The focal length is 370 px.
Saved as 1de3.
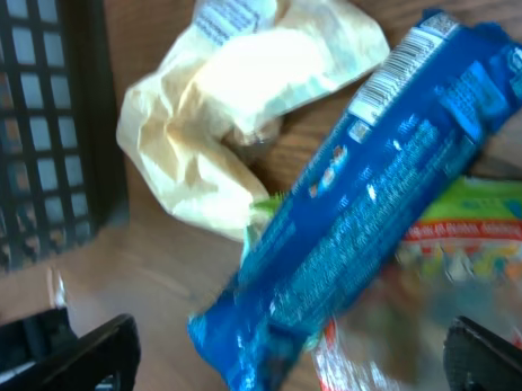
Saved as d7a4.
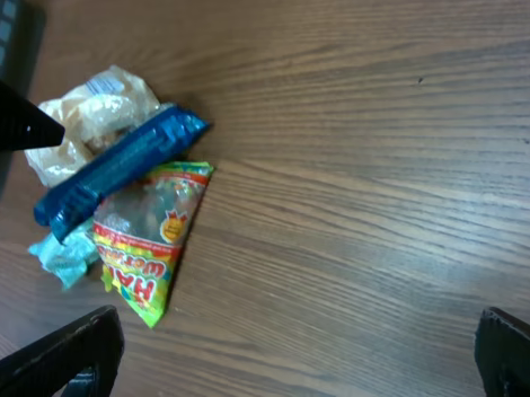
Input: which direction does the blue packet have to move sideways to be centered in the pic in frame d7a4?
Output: right
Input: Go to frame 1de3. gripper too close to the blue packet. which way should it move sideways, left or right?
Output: left
